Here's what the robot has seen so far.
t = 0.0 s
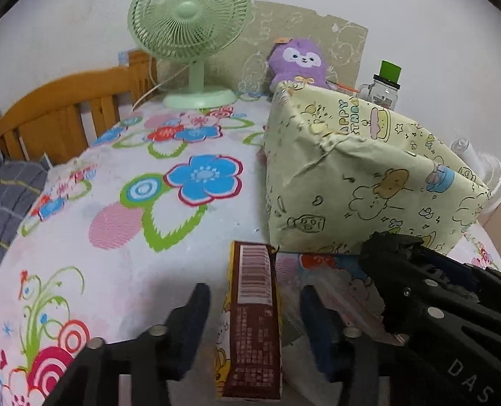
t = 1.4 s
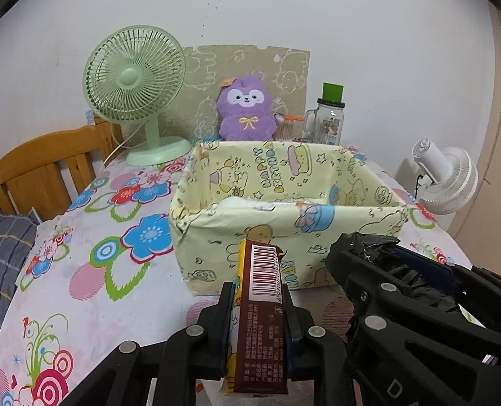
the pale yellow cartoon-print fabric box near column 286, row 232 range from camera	15.2 centimetres
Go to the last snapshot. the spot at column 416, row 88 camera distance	57.2 centimetres
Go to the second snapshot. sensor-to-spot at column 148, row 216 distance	30.6 centimetres
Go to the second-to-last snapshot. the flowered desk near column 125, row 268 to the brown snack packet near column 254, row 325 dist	10.5 centimetres
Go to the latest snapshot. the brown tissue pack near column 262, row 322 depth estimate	7.6 centimetres
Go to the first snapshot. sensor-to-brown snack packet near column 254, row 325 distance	9.9 centimetres
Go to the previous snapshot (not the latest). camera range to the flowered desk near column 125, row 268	14.0 centimetres
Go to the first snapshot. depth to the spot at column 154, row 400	3.7 centimetres
